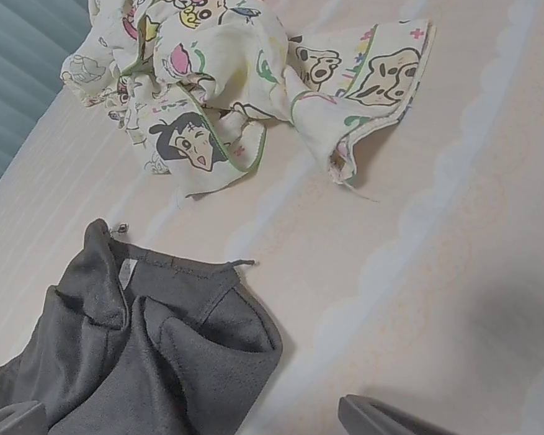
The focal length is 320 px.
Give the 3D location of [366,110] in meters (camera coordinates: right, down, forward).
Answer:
(0.049, -0.053, 0.161)

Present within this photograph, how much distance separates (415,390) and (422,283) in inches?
1.54

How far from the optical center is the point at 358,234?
146mm

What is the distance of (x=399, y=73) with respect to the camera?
17.9cm

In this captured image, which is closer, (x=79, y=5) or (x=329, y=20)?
(x=329, y=20)

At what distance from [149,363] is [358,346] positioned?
3.76 inches

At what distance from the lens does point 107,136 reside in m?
0.389

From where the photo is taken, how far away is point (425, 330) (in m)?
0.112

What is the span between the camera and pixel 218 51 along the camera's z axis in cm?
18.5

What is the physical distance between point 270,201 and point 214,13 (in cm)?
14.8

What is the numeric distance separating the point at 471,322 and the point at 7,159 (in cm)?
175.7

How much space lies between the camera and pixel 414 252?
12.9cm

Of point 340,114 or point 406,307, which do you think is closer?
point 406,307

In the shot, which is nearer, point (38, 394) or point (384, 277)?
point (384, 277)

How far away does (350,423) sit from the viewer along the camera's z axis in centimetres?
8.9

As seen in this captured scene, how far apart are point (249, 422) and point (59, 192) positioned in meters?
0.429

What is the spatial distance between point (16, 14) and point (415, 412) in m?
1.749

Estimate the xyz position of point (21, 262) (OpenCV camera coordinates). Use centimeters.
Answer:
(-35.3, 6.0, 36.4)

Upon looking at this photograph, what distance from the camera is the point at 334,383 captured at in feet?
0.383

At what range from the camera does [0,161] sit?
46.81 inches

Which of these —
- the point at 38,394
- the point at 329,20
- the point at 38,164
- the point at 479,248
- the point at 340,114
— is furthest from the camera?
the point at 38,164

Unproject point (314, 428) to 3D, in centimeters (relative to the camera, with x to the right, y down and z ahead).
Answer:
(2.0, 7.8, 11.0)

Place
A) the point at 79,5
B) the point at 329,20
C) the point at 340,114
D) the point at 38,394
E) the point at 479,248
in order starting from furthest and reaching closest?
the point at 79,5, the point at 329,20, the point at 38,394, the point at 340,114, the point at 479,248
